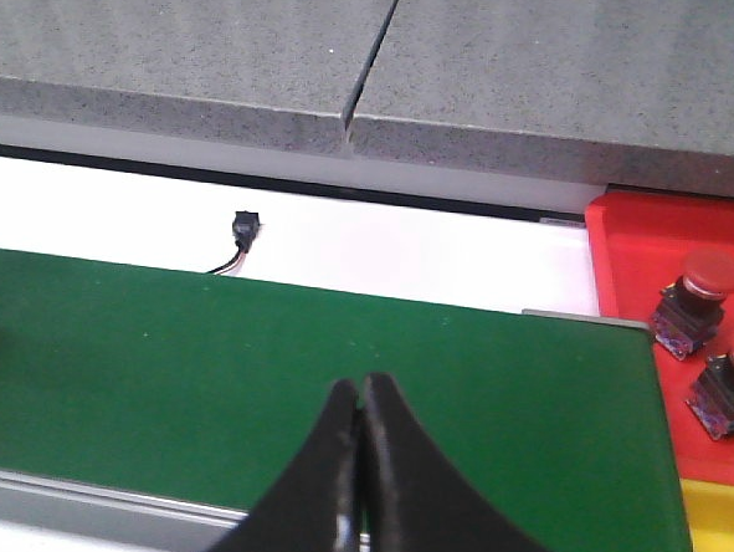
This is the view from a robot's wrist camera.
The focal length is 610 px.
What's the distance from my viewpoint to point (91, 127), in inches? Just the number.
22.5
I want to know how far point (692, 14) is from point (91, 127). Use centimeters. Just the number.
61.2
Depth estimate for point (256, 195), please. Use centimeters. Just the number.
57.1
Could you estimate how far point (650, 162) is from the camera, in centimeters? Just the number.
47.6
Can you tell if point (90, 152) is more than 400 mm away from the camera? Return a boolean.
true
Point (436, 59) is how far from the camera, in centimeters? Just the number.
56.0
